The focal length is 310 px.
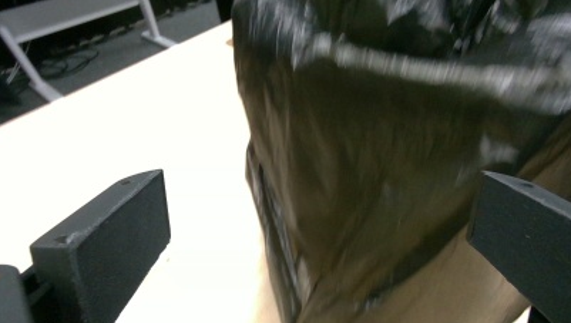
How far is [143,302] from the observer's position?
254 mm

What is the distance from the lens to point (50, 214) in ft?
1.042

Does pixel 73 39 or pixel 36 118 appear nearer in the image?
pixel 36 118

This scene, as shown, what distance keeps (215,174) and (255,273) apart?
127 mm

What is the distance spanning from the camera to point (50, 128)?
41.4 cm

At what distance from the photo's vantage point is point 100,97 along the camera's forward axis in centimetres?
46.2

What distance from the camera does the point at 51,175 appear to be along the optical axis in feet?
1.161

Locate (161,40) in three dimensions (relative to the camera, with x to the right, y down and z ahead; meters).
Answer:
(-0.817, -0.801, 2.041)

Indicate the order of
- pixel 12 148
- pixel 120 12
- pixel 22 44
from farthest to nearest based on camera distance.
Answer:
pixel 120 12, pixel 22 44, pixel 12 148

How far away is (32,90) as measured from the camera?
1719 millimetres

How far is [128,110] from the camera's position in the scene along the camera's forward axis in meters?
0.438

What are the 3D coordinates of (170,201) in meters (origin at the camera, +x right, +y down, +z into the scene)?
(-0.120, 0.041, 0.324)

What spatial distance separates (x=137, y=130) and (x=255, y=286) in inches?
10.53

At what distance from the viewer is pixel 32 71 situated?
1653 mm

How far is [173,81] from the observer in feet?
1.601

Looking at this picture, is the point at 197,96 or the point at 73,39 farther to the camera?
the point at 73,39

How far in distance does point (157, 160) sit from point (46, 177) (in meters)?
0.123

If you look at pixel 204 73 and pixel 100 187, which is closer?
pixel 100 187

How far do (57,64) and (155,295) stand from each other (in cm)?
223.4

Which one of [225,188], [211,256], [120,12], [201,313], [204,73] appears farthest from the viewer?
[120,12]

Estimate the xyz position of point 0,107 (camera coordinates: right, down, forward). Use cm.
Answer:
(-136.3, -26.0, 149.2)

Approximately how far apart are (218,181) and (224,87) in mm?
188

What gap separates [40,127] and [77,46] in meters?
2.112
